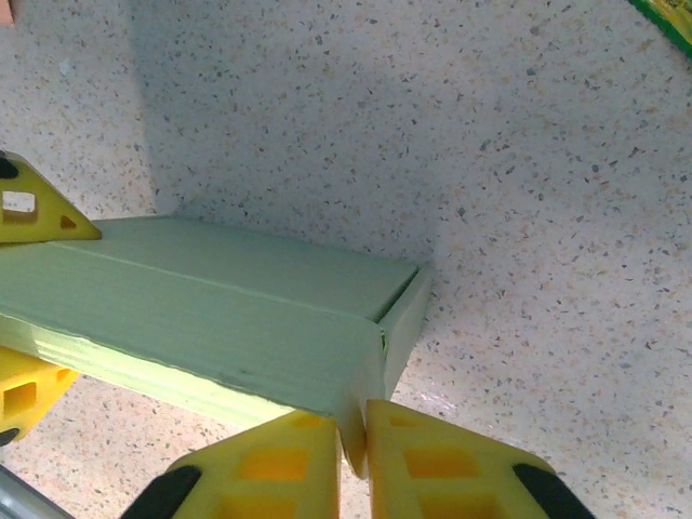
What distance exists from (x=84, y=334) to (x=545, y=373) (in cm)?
18.5

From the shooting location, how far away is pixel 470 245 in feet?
0.656

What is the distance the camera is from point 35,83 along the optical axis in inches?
10.46

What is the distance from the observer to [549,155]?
18.7 cm

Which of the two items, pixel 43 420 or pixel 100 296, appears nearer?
pixel 100 296

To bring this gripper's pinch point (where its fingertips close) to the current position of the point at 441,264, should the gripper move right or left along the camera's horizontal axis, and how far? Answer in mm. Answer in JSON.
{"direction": "right", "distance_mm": 44}

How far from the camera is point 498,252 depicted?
19.7 cm

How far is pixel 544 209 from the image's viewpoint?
0.189 m

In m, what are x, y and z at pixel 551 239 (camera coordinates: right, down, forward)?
(0.092, -0.011, 0.190)

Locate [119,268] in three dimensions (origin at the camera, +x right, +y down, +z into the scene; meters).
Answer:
(-0.070, 0.001, 0.129)

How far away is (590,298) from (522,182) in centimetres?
6.0

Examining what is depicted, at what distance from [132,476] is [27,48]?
28.2cm

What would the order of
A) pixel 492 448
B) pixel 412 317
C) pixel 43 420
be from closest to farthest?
pixel 492 448
pixel 412 317
pixel 43 420

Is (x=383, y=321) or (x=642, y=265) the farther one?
(x=642, y=265)

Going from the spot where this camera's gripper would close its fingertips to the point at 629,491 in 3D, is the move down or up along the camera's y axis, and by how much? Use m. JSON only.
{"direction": "down", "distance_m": 0.069}

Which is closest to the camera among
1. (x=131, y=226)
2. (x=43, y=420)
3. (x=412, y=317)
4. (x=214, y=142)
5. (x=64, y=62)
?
(x=412, y=317)

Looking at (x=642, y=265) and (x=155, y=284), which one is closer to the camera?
(x=155, y=284)

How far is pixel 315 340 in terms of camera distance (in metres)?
0.103

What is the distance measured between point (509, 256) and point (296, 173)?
114mm

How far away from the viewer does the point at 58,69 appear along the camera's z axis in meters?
0.259

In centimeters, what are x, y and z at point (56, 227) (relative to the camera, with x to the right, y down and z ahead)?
(-9.9, -1.2, 14.3)

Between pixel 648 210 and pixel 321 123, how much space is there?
0.504 ft

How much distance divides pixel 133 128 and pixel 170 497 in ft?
0.802

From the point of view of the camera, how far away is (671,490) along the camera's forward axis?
18.5cm

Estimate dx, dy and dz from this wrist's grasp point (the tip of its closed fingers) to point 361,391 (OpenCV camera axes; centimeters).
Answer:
(0.2, -0.5, 0.6)

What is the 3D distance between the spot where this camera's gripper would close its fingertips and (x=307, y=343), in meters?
0.021

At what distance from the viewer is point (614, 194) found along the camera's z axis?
0.181 meters
